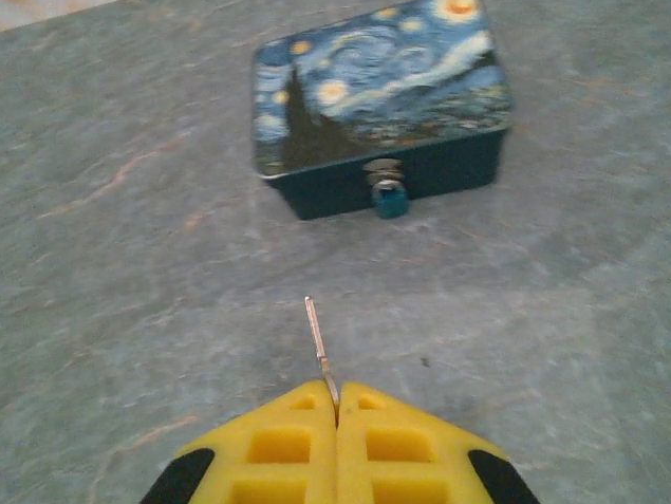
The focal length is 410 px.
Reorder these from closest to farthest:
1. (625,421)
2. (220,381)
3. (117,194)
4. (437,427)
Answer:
(437,427), (625,421), (220,381), (117,194)

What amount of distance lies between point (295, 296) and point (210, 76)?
272mm

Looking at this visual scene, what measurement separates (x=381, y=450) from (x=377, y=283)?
0.241m

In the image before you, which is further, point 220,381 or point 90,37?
point 90,37

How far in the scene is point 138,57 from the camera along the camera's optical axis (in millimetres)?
486

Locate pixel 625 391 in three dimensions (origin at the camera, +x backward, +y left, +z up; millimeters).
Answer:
(-249, -177, -85)

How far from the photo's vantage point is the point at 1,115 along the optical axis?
51.6 centimetres

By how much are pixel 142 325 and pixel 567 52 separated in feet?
1.410

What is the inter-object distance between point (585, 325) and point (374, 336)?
140 millimetres

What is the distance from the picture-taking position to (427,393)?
278 millimetres

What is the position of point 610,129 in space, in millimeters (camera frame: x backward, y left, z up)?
(-309, -210, 94)

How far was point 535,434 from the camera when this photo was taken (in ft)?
0.830

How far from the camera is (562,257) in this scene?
11.23 inches

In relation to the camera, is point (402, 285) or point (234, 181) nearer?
point (402, 285)

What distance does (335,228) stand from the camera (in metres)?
0.339

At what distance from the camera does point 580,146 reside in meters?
0.310

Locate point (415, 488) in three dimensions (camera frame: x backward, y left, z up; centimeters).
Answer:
(-6.0, -1.2, -3.4)

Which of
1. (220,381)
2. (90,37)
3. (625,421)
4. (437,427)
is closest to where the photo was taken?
(437,427)

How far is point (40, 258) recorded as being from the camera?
413 mm

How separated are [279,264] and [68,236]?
0.235 metres

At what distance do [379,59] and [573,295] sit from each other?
0.211m

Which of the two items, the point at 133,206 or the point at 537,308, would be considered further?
the point at 133,206

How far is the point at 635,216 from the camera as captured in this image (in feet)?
0.926
